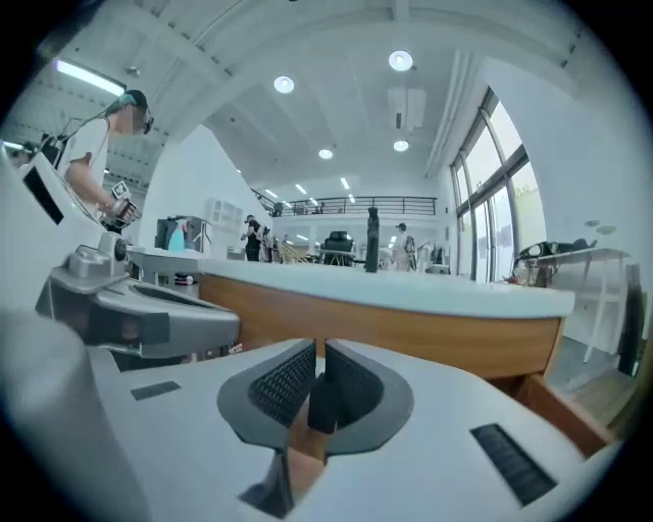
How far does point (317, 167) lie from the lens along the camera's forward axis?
253.85 inches

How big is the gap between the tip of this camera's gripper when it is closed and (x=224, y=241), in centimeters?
431.5

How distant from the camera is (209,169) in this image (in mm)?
2903

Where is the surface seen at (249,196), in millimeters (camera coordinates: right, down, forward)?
(-2328, -2063, 4311)

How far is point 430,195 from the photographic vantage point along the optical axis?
5.30 metres

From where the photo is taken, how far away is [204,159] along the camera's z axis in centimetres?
269.1

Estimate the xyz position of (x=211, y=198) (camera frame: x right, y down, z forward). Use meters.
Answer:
(-2.738, -1.564, 3.106)

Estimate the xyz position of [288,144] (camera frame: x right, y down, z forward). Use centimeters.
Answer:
(-153.5, -503.9, 553.5)

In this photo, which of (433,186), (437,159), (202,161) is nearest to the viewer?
(202,161)

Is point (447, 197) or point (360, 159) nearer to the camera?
point (447, 197)

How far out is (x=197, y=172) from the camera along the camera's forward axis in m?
2.61

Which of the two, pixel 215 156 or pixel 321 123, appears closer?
pixel 215 156

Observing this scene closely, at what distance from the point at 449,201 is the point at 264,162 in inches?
322.10

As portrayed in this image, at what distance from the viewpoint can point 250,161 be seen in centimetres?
649.9

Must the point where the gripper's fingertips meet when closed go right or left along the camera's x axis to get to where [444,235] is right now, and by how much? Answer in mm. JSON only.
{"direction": "right", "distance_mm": 4169}

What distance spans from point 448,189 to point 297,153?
20.573 feet

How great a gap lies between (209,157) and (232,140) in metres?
3.70

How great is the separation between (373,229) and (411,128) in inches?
232.47

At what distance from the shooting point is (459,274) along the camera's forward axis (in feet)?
12.82

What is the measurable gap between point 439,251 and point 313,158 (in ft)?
21.09

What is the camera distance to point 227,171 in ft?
11.17

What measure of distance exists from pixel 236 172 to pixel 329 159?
13.695 ft

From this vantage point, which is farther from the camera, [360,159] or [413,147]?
[360,159]

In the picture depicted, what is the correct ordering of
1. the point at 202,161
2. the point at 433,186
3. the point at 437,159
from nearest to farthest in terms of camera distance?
1. the point at 202,161
2. the point at 437,159
3. the point at 433,186

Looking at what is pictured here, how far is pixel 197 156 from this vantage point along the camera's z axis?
2484mm

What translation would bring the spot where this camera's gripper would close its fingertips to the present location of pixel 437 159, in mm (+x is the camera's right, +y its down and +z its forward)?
(4020, -3720, 4046)
